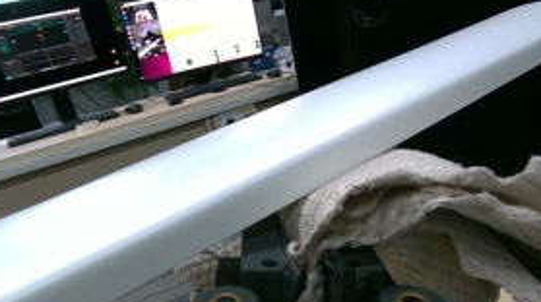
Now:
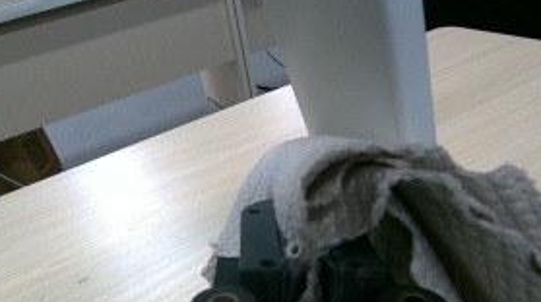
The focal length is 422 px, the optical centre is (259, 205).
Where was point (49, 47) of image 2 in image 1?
[45, 197]
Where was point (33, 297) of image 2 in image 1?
out of view
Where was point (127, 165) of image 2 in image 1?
out of view
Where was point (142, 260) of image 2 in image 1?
out of view
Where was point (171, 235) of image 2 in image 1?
out of view
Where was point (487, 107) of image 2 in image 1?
out of view
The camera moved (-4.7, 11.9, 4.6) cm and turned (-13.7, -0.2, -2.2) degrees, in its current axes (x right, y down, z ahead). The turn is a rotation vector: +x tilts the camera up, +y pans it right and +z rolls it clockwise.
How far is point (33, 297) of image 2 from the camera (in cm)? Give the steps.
In image 1: out of view, so can't triangulate
Depth by eye ≈ 32.3 cm
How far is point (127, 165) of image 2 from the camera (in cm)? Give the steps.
In image 1: out of view, so can't triangulate
Depth by eye ≈ 46.9 cm
